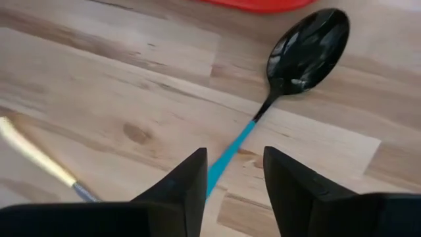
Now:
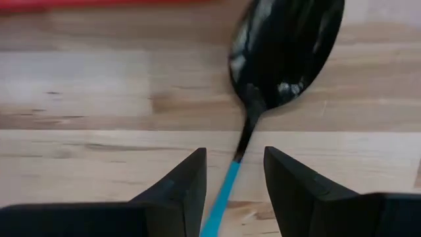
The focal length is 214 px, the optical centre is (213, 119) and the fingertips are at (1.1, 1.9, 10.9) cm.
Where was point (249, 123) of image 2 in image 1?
[269, 100]
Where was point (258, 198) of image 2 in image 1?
[259, 152]
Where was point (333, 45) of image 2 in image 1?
[337, 60]
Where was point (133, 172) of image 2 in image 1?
[183, 110]
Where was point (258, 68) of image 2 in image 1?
[286, 67]
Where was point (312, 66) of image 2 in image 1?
[320, 74]
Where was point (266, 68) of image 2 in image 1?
[291, 68]
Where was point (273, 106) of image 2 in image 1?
[288, 93]
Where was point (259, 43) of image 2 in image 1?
[292, 51]
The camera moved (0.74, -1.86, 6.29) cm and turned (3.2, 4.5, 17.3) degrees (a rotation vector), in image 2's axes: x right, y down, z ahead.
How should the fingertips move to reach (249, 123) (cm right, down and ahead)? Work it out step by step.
In image 1: (269, 100)
Lens distortion: small
With the camera's turn undone = (269, 100) rotated by (-3.2, -4.5, -17.3) degrees = (245, 99)
Disparity in y = 99 - 123 = -24 px
Pixels from centre = 99 - 119 = -20 px
Depth = (focal length * move down - pixels from centre * move ahead) / disparity = (214 * (-1.86) - (-20) * 6.29) / (-24) = (-398.04 - (-125.8)) / (-24) = -272.24 / (-24) = 11.3 cm
Right of the camera = (x - centre x) * depth / focal length = (249 - 213) * 11.3 / 214 = 1.9 cm
Down from the camera = (y - centre y) * depth / focal length = (123 - 119) * 11.3 / 214 = 0.2 cm
From the fingertips = (right, down, depth) - fingertips = (1.9, 0.2, 11.3) - (1.1, 1.9, 10.9) = (0.8, -1.7, 0.4) cm
Would closing now pinch that exact spot? maybe
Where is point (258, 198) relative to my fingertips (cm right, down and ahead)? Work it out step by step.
In image 1: (259, 152)
Lens distortion: small
With the camera's turn undone = (259, 152) rotated by (-3.2, -4.5, -17.3) degrees = (252, 151)
Disparity in y = 151 - 198 = -47 px
Pixels from centre = 151 - 119 = 32 px
Depth = (focal length * move down - pixels from centre * move ahead) / disparity = (214 * (-1.86) - 32 * 6.29) / (-47) = (-398.04 - 201.28) / (-47) = -599.32 / (-47) = 12.8 cm
Right of the camera = (x - centre x) * depth / focal length = (258 - 213) * 12.8 / 214 = 2.7 cm
Down from the camera = (y - centre y) * depth / focal length = (198 - 119) * 12.8 / 214 = 4.7 cm
From the fingertips = (right, down, depth) - fingertips = (2.7, 4.7, 12.8) - (1.1, 1.9, 10.9) = (1.6, 2.8, 1.9) cm
Would closing now pinch that exact spot? no
